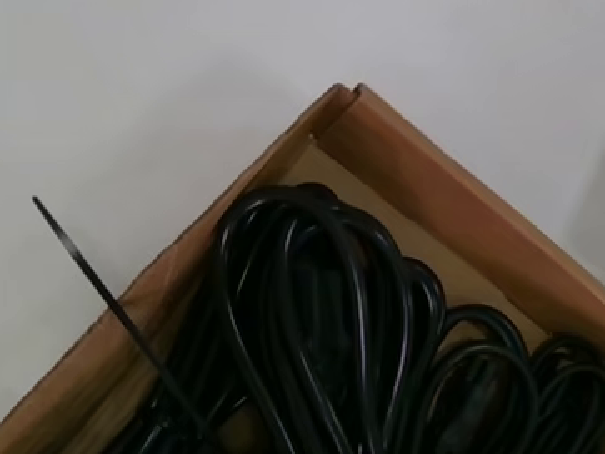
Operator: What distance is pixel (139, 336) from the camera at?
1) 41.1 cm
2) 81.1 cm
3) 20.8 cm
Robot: 3) 20.8 cm
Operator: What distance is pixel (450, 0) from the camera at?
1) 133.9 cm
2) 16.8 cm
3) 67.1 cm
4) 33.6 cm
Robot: 4) 33.6 cm
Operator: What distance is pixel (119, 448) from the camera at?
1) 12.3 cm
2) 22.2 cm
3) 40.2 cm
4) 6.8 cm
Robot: 2) 22.2 cm
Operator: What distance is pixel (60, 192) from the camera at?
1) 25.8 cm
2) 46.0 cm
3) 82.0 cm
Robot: 1) 25.8 cm
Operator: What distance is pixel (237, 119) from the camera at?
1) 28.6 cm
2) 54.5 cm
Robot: 1) 28.6 cm
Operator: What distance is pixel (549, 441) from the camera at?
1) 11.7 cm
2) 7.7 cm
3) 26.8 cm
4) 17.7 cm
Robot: 3) 26.8 cm
